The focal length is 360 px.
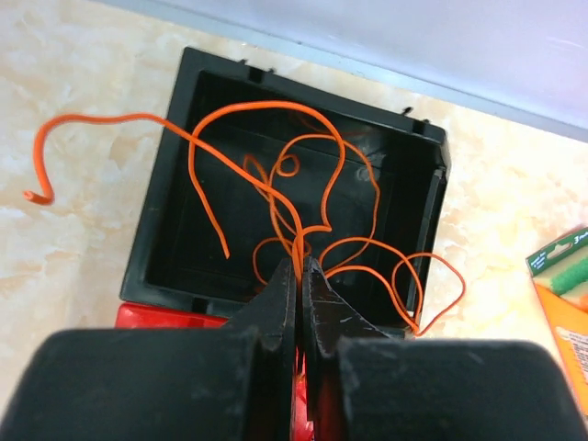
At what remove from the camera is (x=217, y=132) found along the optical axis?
0.789 feet

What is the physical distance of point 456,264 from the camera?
28.5 cm

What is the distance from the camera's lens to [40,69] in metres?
0.220

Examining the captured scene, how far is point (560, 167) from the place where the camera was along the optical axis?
308mm

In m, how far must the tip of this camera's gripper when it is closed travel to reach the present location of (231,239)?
0.105

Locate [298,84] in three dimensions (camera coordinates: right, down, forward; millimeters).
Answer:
(0, -67, 175)

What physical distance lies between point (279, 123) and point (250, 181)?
46mm

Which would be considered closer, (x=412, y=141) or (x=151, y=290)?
(x=151, y=290)

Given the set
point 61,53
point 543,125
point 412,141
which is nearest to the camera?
point 412,141

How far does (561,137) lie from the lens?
30.8cm

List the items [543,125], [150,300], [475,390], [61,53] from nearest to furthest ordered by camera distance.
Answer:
[475,390], [150,300], [61,53], [543,125]

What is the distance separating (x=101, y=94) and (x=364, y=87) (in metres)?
0.181

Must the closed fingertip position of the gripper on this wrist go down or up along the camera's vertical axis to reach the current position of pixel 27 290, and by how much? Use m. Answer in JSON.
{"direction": "down", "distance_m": 0.024}

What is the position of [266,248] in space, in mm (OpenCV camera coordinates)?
(-22, 19, 248)

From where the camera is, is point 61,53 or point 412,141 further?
point 61,53

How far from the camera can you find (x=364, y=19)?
0.763 ft

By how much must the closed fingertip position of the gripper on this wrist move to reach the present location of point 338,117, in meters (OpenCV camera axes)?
(0.020, -0.073, 0.035)

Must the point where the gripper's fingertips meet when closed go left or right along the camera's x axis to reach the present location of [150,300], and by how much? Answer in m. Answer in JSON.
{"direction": "left", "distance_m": 0.067}

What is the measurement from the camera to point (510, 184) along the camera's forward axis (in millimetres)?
296

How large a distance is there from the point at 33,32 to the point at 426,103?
0.272 m

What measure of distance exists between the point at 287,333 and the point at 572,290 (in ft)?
0.975

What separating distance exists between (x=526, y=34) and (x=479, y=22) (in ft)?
0.104

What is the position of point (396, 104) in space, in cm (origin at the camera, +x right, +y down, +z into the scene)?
(7.5, -8.9, 27.4)

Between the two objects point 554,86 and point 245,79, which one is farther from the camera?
point 554,86

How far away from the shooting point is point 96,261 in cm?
22.7

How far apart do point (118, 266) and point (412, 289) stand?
0.618 feet

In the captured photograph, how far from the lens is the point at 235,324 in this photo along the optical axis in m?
0.078
